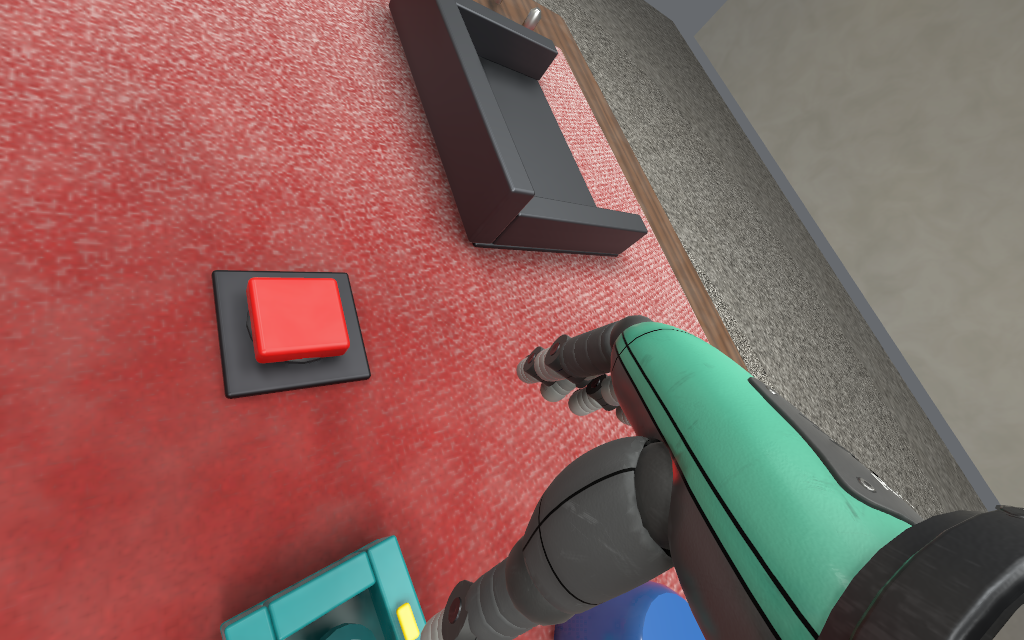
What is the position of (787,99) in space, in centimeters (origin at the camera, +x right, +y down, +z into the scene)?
(351.4, -281.3, 549.2)

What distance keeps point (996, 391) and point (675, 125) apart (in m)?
4.12

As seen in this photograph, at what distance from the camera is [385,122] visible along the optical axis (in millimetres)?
453

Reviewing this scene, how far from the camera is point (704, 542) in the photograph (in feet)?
0.24

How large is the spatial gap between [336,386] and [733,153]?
208.71 inches

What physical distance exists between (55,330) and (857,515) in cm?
34.3

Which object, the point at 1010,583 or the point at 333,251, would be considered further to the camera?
the point at 333,251

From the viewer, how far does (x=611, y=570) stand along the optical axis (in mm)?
93

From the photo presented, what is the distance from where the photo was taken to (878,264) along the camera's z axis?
488.2cm

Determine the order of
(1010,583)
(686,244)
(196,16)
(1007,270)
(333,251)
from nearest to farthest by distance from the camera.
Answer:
(1010,583), (333,251), (196,16), (686,244), (1007,270)

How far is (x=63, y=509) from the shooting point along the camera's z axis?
20.4cm

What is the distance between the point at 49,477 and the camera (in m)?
0.21

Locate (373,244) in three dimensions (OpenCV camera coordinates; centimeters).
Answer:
(-12.0, -6.6, 37.4)

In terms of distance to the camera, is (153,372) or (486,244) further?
(486,244)

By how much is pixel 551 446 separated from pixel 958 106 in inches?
251.29

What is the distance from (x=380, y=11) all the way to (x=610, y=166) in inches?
15.52

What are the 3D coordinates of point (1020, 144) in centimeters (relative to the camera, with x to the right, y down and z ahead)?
(477.7, -164.9, 404.4)

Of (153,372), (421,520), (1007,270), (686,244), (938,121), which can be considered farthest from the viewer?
(938,121)

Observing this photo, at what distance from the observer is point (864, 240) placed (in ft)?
16.30

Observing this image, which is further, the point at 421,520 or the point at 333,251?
the point at 333,251

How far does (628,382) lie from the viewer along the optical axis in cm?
11.5

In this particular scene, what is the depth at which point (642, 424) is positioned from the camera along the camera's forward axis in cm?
10.4

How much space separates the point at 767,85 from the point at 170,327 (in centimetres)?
716.9
